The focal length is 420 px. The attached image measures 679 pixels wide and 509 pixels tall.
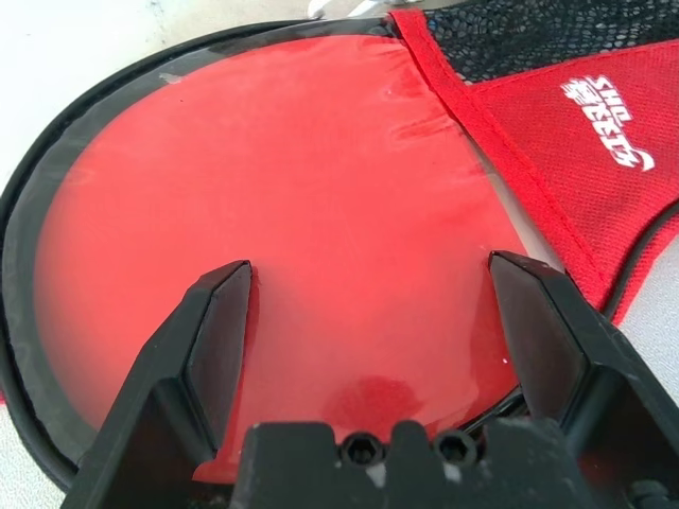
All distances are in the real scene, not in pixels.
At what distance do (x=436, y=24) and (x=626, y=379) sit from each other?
0.16 meters

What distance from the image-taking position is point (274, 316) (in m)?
0.13

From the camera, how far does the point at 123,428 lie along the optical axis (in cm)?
6.8

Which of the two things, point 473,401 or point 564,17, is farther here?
point 564,17

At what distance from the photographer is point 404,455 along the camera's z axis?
59 mm

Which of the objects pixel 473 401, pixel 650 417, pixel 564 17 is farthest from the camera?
pixel 564 17

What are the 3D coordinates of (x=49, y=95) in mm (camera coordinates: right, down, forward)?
(-125, -69, 182)

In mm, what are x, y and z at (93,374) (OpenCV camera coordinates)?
(-72, 35, 124)

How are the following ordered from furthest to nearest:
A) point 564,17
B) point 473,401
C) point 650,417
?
point 564,17 → point 473,401 → point 650,417

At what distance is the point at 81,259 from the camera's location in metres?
0.14

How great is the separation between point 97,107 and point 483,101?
0.15m

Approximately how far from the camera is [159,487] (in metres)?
0.07

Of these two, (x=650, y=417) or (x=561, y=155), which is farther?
(x=561, y=155)

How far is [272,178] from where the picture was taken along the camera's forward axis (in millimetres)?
150

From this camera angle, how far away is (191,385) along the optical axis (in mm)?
80

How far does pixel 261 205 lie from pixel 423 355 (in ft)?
0.24

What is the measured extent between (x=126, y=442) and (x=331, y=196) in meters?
0.10

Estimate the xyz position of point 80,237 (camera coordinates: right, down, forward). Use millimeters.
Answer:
(-87, -6, 141)

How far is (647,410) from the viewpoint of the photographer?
0.223 feet

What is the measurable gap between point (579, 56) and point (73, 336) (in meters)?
0.21

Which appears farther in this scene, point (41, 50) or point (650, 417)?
point (41, 50)

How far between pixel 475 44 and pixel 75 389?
0.630ft

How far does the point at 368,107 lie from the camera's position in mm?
161
